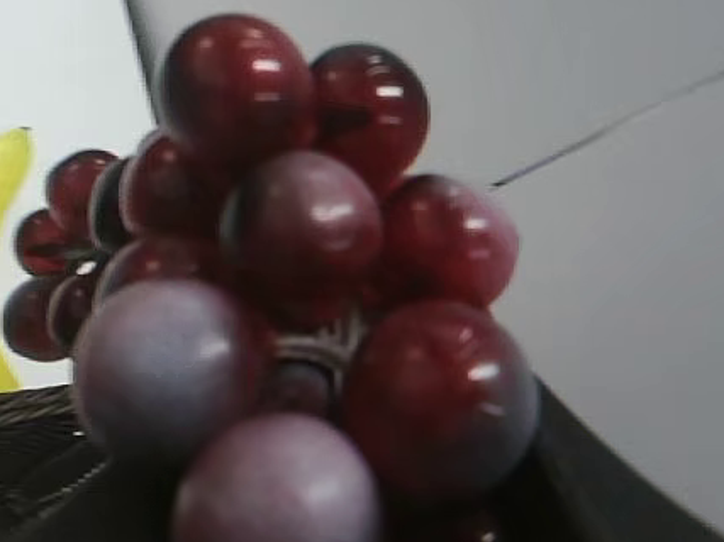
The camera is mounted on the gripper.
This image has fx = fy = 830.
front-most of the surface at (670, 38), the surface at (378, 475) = the surface at (378, 475)
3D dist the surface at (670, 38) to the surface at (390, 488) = 0.47 m
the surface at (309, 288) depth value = 0.09 m
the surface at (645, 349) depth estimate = 0.52 m
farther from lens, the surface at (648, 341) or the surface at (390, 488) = the surface at (648, 341)
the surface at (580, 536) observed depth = 0.08 m
